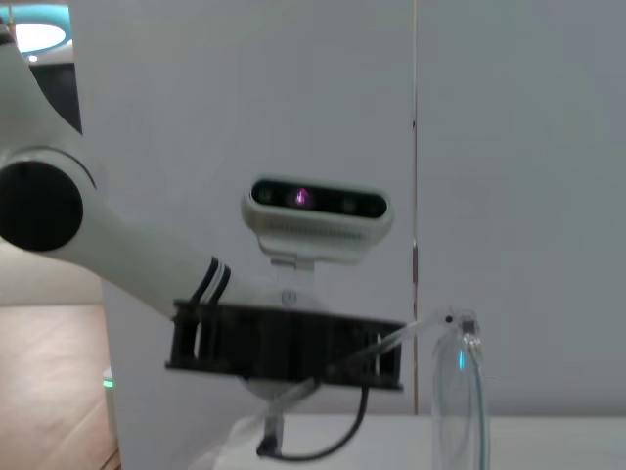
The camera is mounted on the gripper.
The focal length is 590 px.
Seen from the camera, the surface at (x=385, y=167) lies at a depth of 722 mm.
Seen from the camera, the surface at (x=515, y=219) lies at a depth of 724 mm.
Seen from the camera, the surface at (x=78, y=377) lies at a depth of 3076 mm.
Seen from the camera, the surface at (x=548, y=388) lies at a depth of 761 mm.
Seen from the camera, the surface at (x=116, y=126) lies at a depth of 733 mm.
